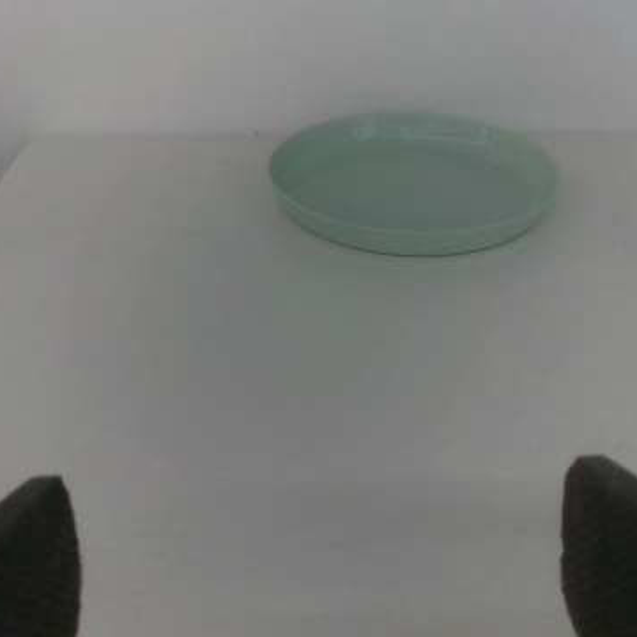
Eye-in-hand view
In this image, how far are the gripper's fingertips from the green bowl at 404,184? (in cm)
44.7 cm
